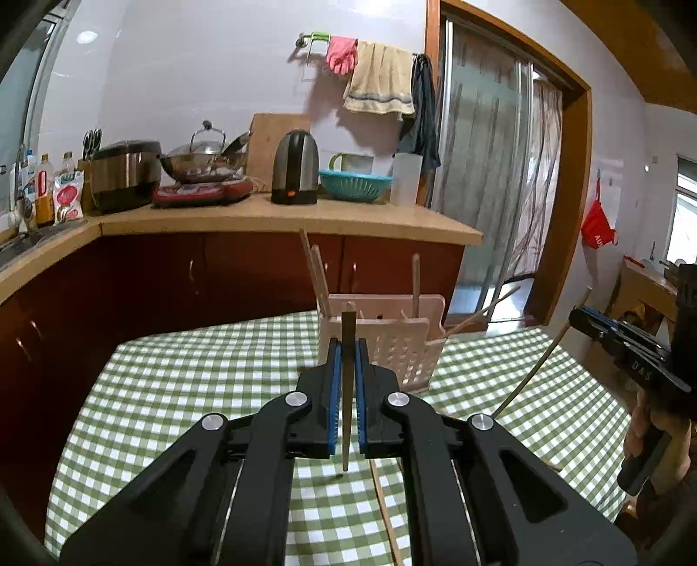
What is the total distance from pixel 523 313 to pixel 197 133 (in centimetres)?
250.4

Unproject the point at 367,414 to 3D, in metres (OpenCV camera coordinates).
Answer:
(0.006, 0.038, 0.070)

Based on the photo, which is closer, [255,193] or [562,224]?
[255,193]

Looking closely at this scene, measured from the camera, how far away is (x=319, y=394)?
78 millimetres

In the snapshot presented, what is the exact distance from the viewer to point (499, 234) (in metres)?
1.58

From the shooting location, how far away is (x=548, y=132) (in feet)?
4.61

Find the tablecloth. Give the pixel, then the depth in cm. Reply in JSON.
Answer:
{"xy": [173, 392], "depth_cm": 32.1}

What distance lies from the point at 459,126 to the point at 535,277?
1.44m

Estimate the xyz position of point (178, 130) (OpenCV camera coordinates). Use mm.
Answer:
(-766, -682, 895)

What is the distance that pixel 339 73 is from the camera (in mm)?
833

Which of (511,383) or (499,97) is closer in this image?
(511,383)

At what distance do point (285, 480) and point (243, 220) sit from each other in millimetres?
622

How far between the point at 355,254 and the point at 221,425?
2.113 ft

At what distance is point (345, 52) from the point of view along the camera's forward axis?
792 millimetres

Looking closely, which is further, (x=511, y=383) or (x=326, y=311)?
(x=511, y=383)

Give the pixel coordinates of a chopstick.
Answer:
(346, 382)

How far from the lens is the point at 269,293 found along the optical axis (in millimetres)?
695

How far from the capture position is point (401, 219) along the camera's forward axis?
0.74 metres

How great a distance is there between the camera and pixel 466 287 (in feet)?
5.82
